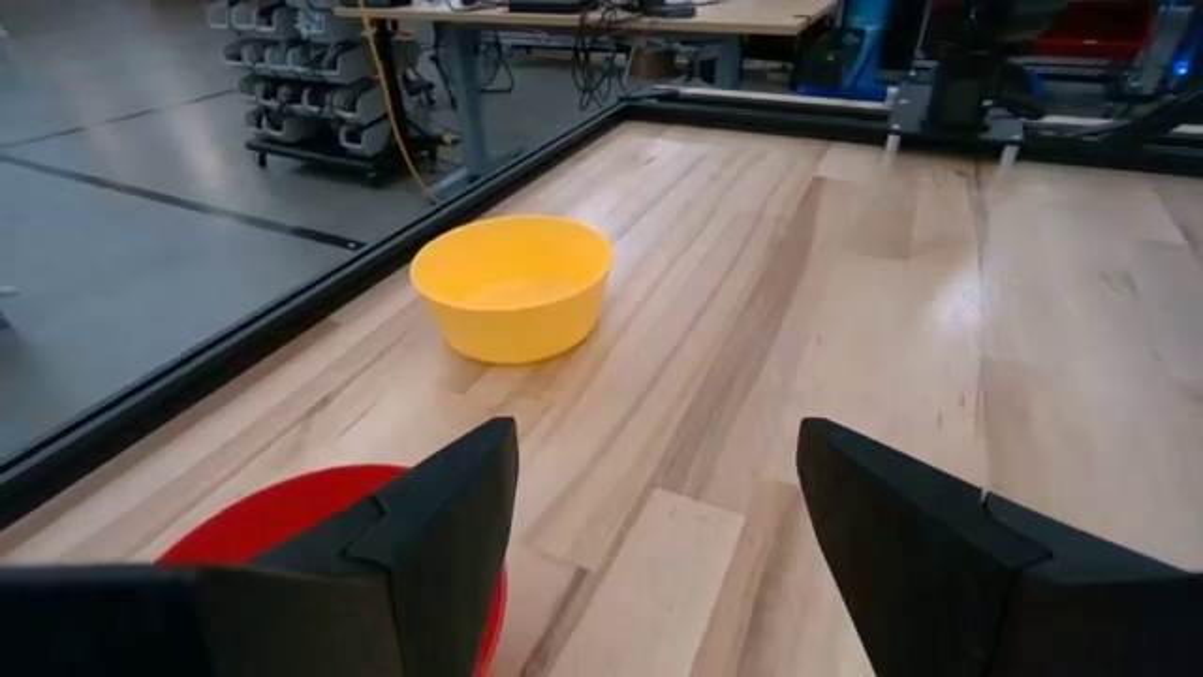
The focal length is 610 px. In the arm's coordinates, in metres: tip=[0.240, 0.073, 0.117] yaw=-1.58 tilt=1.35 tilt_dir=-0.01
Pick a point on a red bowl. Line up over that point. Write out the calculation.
Red bowl: pixel (277, 512)
Going straight down, the gripper lands: below the image
Error right in the image ~ -0.133 m
Error up in the image ~ 0.071 m
Image right, in the arm's axes = (cos(yaw), sin(yaw)) = (cos(-1.58), sin(-1.58)) = (-0.009, -1.000)
Image up, in the arm's axes = (-sin(yaw), cos(yaw)) = (1.000, -0.009)
Move = error right * image right + error up * image up = -0.133 * (-0.009, -1.000) + 0.071 * (1.000, -0.009) = (0.072, 0.132) m
Goal = tip + move = (0.240, 0.073) + (0.072, 0.132) = (0.312, 0.205) m
Length of the move = sqrt(0.072**2 + 0.132**2) = 0.150 m
Lined up before the move (within 0.02 m)? 0.150 >= 0.02, so no
